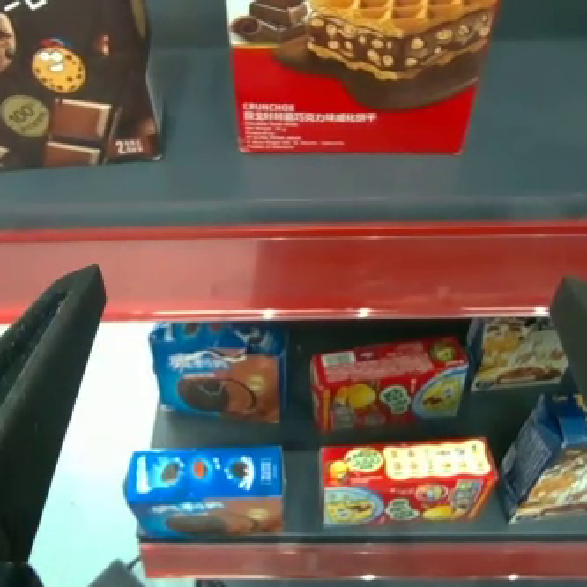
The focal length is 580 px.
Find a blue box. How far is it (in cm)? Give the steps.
Pixel: (217, 360)
Endpoints: (154, 370), (285, 374)
Size in the image = √((285 − 154)² + (374 − 370)²) = 131 px
Physical size ≈ 13.2 cm
Depth = focal length × physical size ÷ size in the image = 580 × 13.2 ÷ 131 = 58.4 cm
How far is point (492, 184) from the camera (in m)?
0.236
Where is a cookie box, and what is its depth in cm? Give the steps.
Pixel: (201, 492)
Endpoints: (126, 494), (283, 489)
Size in the image = √((283 − 126)² + (494 − 489)²) = 157 px
Physical size ≈ 13.4 cm
Depth = focal length × physical size ÷ size in the image = 580 × 13.4 ÷ 157 = 49.5 cm
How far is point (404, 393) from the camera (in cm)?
57.3
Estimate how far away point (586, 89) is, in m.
0.279
